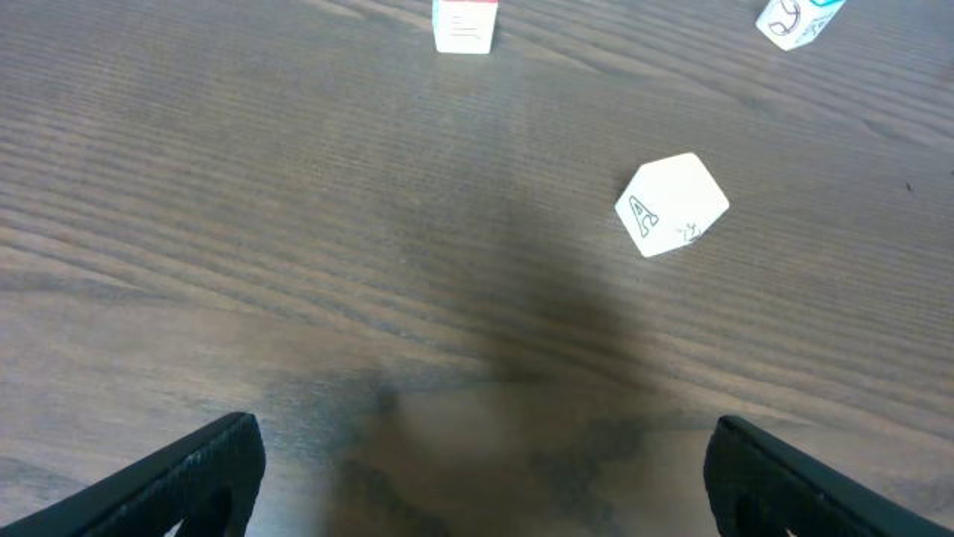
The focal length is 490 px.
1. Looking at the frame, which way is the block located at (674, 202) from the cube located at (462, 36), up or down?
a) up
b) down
b
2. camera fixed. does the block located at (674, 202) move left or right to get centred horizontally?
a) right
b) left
b
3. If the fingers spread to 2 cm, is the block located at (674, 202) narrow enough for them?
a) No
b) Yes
a
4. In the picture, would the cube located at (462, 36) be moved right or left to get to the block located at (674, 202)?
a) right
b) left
a
